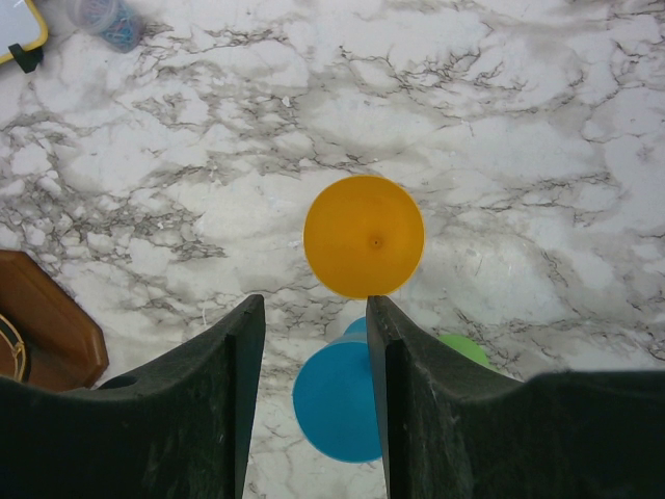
### Based on this photo, what's the distance between the spot at <234, 214> and the spot at <232, 79> in cm?
15.5

### distance from camera to the spot at <615, 246> in cm?
39.6

### From where this photo was taken, how far away is the spot at <232, 79> in cm?
46.6

### Measure the spot at <372, 318> to the spot at <389, 443>, straight line. Give it in cm.
3.8

### How far is the spot at <372, 318> from me, looking through this camera in cm?
12.6

### depth of the spot at <389, 443>
Give it in cm.
9.8

### Find the distance between the spot at <163, 82> and the camera. Give it in cm.
48.1

### Looking at this photo, what's the depth of the spot at <234, 214> in cm?
46.4

